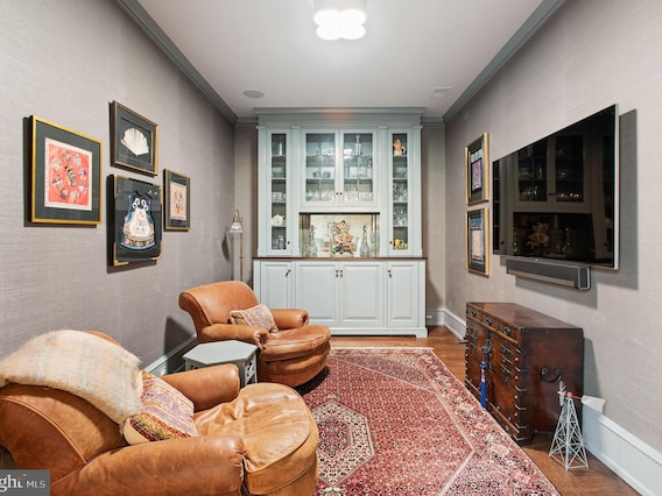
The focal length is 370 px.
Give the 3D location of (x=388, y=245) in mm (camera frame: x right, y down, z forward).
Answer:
(735, -37, 4635)

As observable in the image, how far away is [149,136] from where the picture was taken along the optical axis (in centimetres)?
278

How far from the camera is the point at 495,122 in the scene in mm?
3427

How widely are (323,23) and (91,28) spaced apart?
141 centimetres

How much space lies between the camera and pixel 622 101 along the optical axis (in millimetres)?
1889

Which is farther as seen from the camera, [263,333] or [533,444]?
[263,333]

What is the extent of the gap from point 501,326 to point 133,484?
2.10 metres

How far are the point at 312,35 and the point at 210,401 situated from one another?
2.67 m

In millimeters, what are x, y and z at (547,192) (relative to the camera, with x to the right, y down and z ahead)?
(1408, -360, 2348)

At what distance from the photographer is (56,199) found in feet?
6.16

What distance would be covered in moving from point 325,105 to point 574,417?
3.86 m

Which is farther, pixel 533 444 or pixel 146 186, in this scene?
pixel 146 186

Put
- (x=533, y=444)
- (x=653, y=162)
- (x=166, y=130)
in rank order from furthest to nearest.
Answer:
1. (x=166, y=130)
2. (x=533, y=444)
3. (x=653, y=162)

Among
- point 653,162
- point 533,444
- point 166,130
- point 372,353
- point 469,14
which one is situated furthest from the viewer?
point 372,353

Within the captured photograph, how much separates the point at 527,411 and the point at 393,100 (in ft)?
11.4

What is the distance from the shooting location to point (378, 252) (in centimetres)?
481

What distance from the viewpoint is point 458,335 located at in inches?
173

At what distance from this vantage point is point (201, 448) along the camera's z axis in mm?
1232

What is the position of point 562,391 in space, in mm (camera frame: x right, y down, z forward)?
(1312, 815, 2042)

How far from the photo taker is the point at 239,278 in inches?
193

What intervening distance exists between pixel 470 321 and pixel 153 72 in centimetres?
312

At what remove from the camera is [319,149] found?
4737 mm

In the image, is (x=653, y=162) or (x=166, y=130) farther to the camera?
(x=166, y=130)
